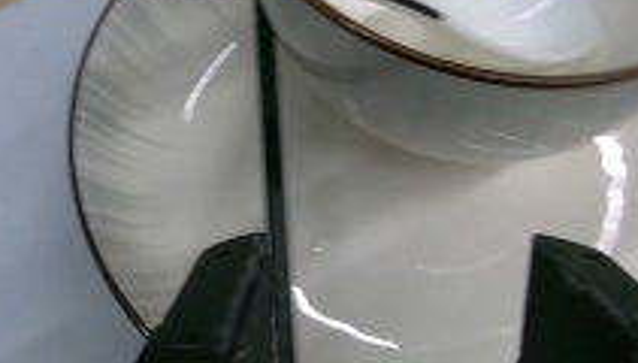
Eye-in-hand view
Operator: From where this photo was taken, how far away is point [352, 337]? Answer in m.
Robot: 0.166 m.
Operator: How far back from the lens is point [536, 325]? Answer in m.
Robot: 0.098 m.
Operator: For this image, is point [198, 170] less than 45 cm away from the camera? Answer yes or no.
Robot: Yes.
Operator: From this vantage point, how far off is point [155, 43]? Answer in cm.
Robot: 19.7 cm.
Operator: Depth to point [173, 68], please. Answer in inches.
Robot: 7.9 in.
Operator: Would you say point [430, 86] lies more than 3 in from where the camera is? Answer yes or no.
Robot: Yes.
